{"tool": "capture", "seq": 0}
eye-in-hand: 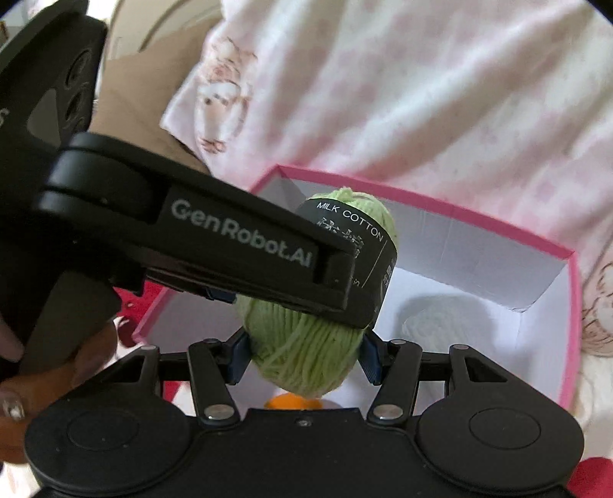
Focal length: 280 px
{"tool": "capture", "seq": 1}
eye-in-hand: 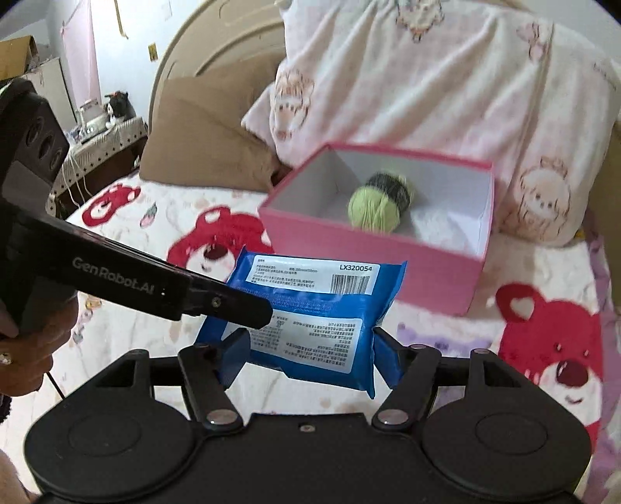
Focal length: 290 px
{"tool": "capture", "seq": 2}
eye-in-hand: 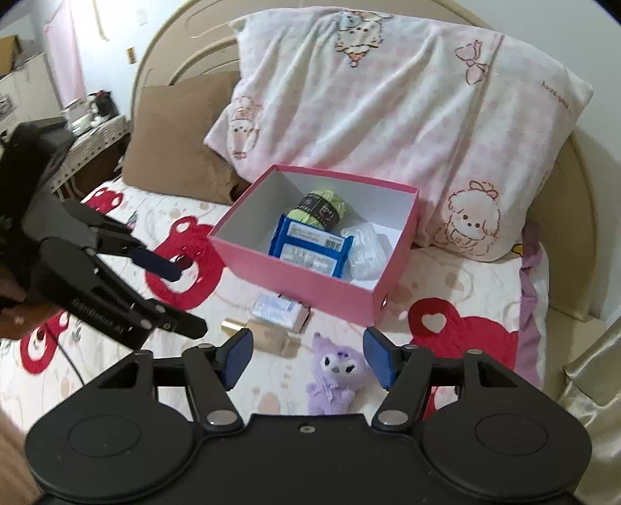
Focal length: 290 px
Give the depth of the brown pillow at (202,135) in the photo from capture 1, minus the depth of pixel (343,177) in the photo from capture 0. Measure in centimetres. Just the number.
39.0
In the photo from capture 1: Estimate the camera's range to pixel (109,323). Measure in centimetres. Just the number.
40.2
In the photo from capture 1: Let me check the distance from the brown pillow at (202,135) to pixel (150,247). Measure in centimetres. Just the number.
29.3
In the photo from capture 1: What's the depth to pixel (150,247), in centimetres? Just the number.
53.9
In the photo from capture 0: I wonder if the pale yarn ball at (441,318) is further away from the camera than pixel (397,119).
yes
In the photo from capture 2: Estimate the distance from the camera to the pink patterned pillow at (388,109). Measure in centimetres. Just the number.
39.5
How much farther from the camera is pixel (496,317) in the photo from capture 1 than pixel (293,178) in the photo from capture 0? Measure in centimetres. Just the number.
4.8
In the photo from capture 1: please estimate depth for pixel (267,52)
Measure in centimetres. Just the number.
54.8
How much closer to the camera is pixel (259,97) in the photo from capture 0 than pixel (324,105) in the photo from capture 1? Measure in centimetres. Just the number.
21.5
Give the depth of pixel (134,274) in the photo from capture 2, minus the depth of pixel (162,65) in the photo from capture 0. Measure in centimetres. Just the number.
27.1
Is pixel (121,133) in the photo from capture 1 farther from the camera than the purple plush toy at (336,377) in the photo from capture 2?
yes
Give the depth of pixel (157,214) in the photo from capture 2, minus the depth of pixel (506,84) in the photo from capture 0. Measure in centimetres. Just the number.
56.9
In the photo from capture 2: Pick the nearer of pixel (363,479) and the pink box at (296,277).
pixel (363,479)
